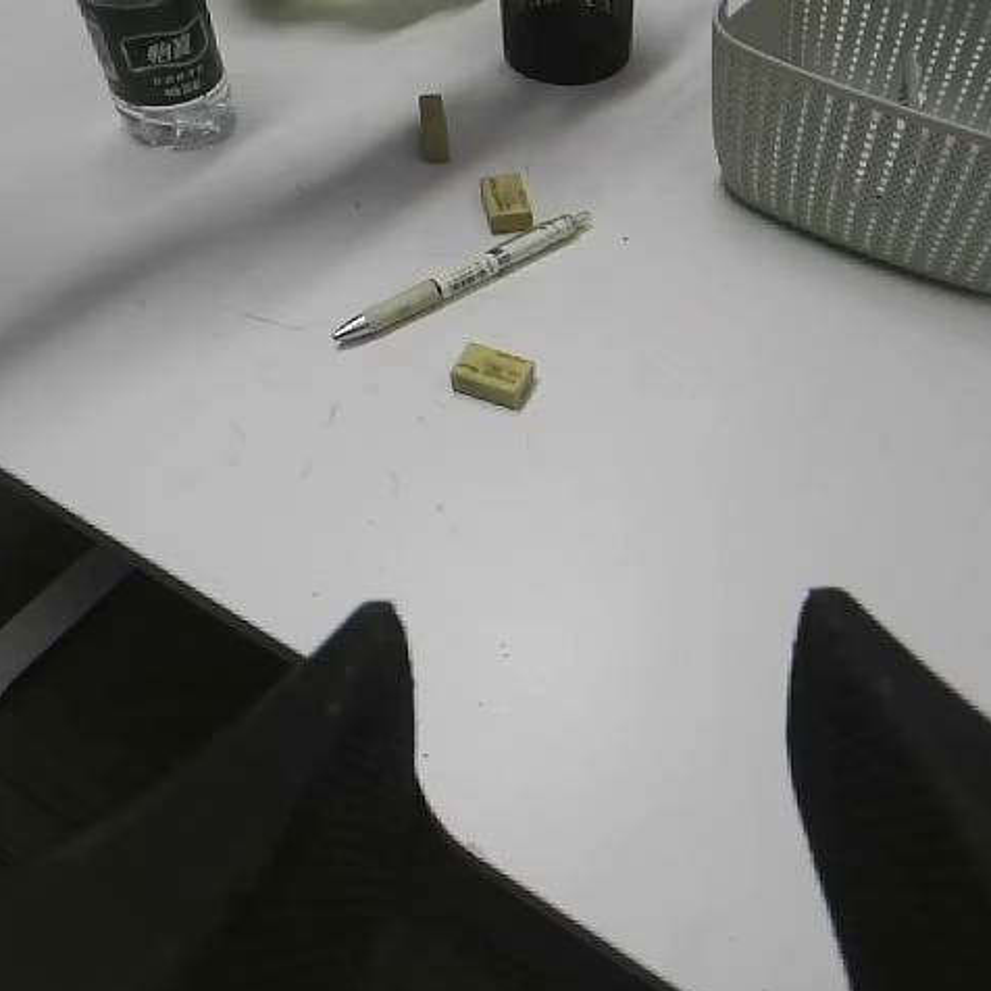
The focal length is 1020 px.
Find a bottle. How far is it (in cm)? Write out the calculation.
Location: (157, 63)
Endpoints: (106, 82), (219, 51)
Size in the image = √((219 − 106)² + (82 − 51)²) = 117 px
True size ≈ 5.7 cm
Depth = focal length × true size / size in the image = 1020 × 5.7 / 117 = 49.7 cm
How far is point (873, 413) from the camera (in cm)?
44.9
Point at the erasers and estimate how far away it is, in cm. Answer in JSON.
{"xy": [492, 375], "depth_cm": 43.9}
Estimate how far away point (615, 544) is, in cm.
40.1
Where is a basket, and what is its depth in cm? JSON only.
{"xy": [946, 136], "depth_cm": 43.6}
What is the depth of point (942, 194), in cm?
45.8
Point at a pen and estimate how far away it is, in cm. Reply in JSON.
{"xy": [463, 277], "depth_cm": 48.1}
